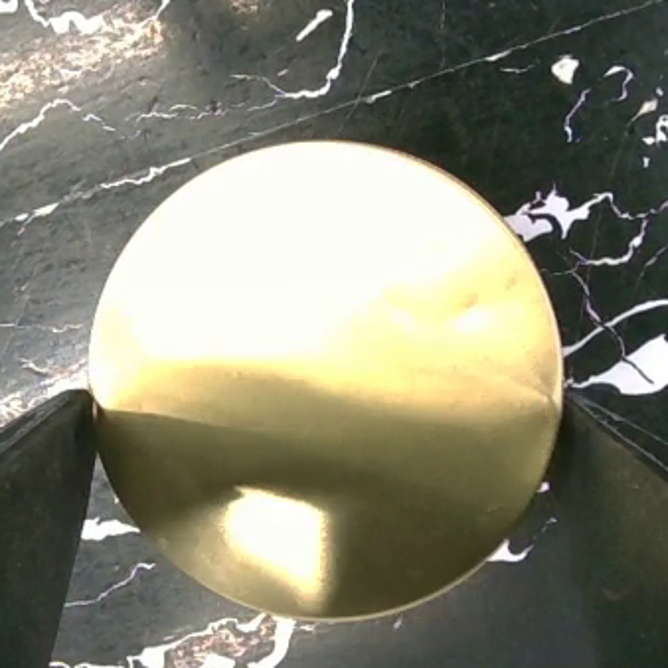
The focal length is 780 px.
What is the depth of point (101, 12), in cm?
20.0
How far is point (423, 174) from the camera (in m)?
0.129
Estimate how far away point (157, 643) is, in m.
0.215
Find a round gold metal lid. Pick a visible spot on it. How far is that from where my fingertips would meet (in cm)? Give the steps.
Where the fingertips would meet: at (318, 409), depth: about 14.9 cm
Round gold metal lid: at (327, 354), depth: about 12.9 cm
Forward = object depth - fingertip depth = 12.9 - 14.9 = -2.0 cm
Right of the fingertips: about 0.2 cm
Down from the fingertips: about -1.2 cm
Total distance = sqrt(forward^2 + right^2 + down^2) = sqrt((-2.0)^2 + 0.2^2 + (-1.2)^2) = 2.3 cm
